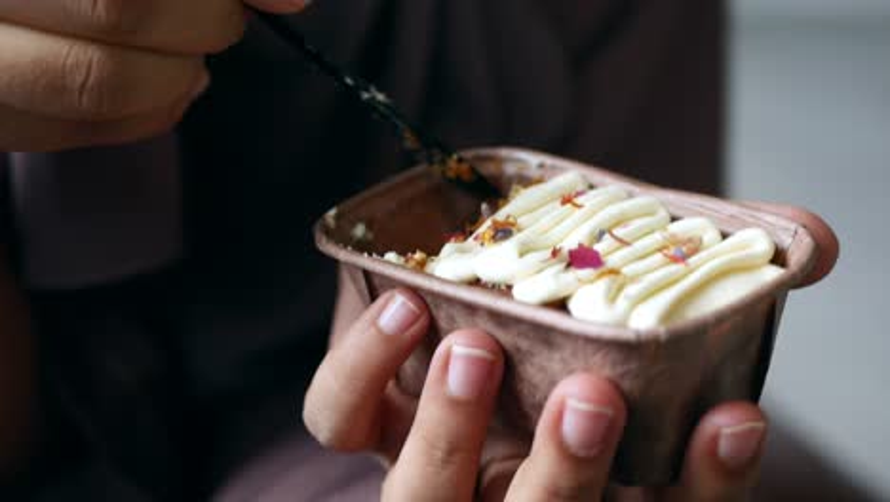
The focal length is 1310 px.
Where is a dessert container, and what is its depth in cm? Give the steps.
Pixel: (550, 331)
Endpoints: (318, 221), (763, 373)
Apparent span = sqrt((763 - 318)^2 + (373 - 221)^2) = 470 px
True span ≈ 8.9 cm
Depth = focal length * true span / apparent span = 1310 * 8.9 / 470 = 24.8 cm
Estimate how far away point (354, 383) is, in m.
0.269
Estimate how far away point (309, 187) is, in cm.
37.6
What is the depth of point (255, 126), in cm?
36.5
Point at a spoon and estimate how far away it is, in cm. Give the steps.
Pixel: (388, 115)
Endpoints: (255, 12), (499, 196)
Apparent span = sqrt((499 - 255)^2 + (196 - 12)^2) = 306 px
True span ≈ 7.2 cm
Depth = focal length * true span / apparent span = 1310 * 7.2 / 306 = 30.8 cm
